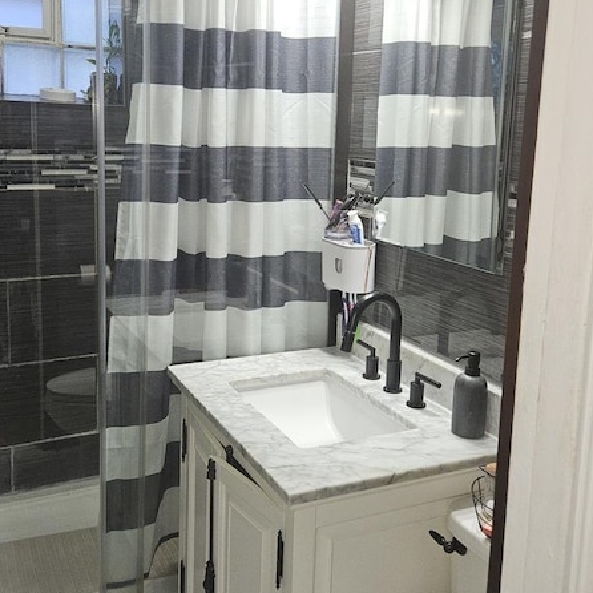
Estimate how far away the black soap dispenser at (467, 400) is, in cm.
166.2
